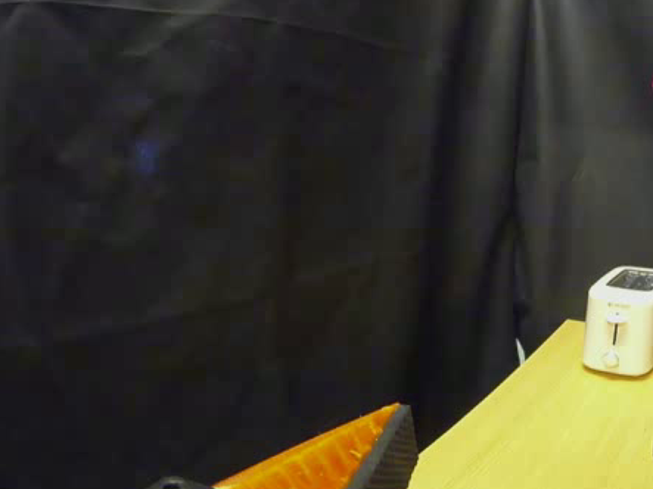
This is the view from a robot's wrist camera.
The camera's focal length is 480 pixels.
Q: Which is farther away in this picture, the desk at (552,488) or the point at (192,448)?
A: The point at (192,448) is more distant.
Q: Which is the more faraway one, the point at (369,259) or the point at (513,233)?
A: The point at (513,233) is the more distant one.
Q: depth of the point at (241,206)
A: Its depth is about 0.573 metres.
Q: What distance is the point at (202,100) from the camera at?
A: That's 0.523 metres.
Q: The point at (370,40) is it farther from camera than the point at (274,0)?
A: Yes
